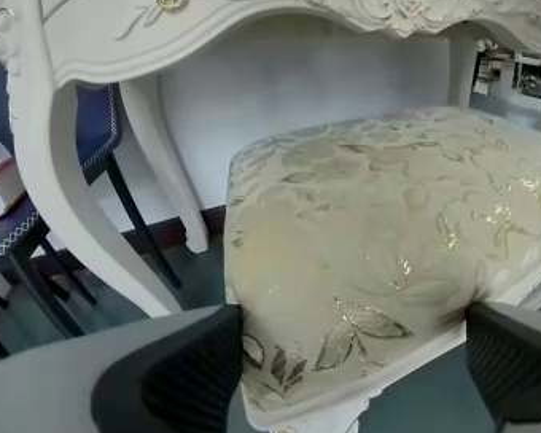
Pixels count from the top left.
Prompt: What is the true 3D distance from the spot at <398, 255> to the spot at <218, 252>, in inches? Leave out the unit.
Response: 27.0

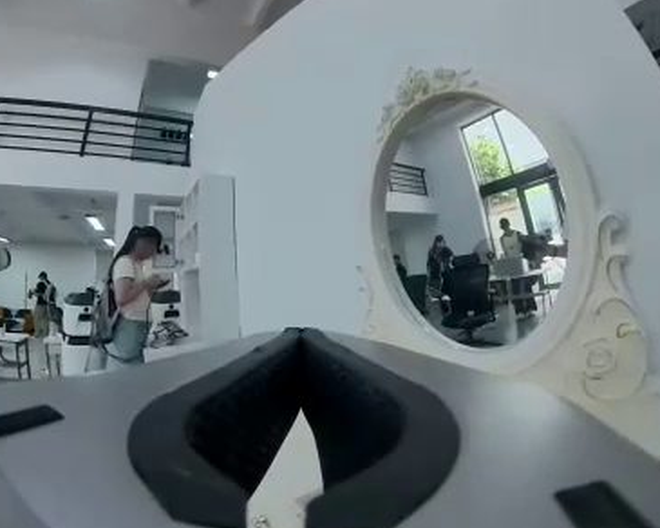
Prompt: What is the true 3D distance from the spot at <82, 261> to the spot at <181, 237>, in inches? Leave out the unit.
Response: 144.0

